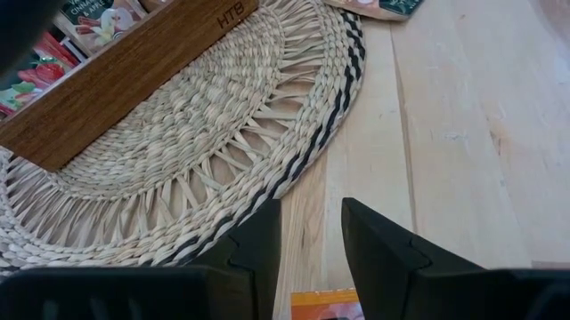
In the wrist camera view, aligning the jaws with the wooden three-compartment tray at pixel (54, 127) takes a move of 186 mm to the left and 7 mm up.
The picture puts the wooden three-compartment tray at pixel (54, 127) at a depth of 216 mm.
